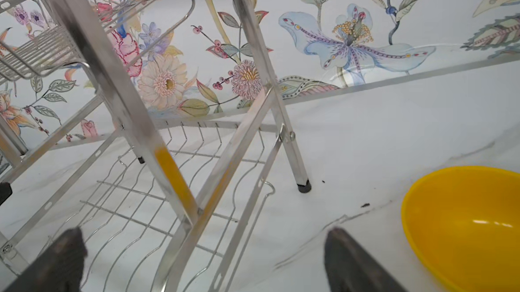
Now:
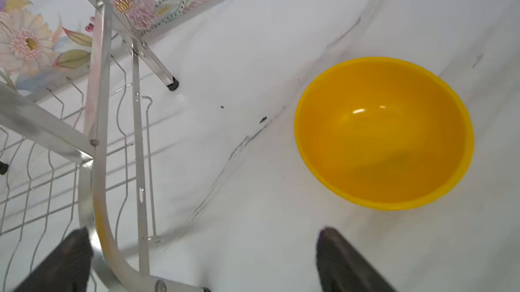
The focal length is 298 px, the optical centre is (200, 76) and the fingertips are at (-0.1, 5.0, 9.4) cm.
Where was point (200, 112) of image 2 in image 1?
[301, 181]
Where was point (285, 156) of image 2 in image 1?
[384, 245]
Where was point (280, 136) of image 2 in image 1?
[382, 225]
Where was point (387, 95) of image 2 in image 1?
[519, 213]
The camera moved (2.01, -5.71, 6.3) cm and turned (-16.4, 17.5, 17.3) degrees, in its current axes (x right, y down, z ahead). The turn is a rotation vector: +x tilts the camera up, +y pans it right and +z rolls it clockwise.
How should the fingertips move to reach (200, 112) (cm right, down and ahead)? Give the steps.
Match in image 1: (301, 181)
Lens distortion: small, but non-square pixels can throw off triangulation
Estimated depth: about 36.4 cm
Right of the camera: about 0.0 cm
Down from the camera: about 4.2 cm
Offset = (right, down, depth) - fingertips = (0.0, 4.2, 36.4) - (-0.1, 5.0, 9.4) = (0.1, -0.8, 27.0) cm
Would the fingertips close on that exact spot? no
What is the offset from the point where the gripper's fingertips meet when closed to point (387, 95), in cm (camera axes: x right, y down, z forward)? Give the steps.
Match in image 1: (519, 213)
Lens distortion: small, but non-square pixels can throw off triangulation
Estimated depth: about 24.9 cm
Right of the camera = (x - centre x) * depth / focal length = (387 - 200) * 24.9 / 298 = 15.6 cm
Down from the camera = (y - centre y) * depth / focal length = (95 - 76) * 24.9 / 298 = 1.6 cm
Offset = (right, down, depth) - fingertips = (15.6, 1.6, 24.9) - (-0.1, 5.0, 9.4) = (15.7, -3.4, 15.5) cm
Would the fingertips close on that exact spot? no
